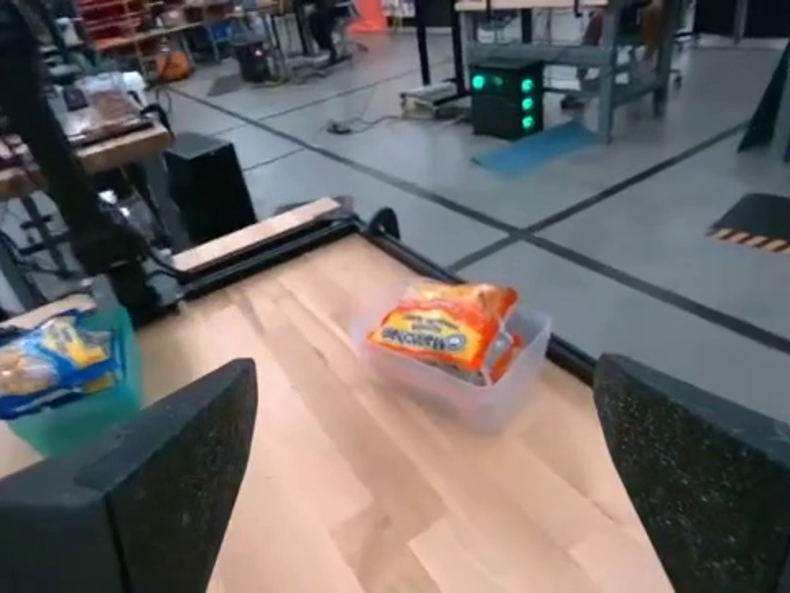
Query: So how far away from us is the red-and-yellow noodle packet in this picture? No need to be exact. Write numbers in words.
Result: fifty-three centimetres
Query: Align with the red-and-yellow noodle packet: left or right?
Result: right
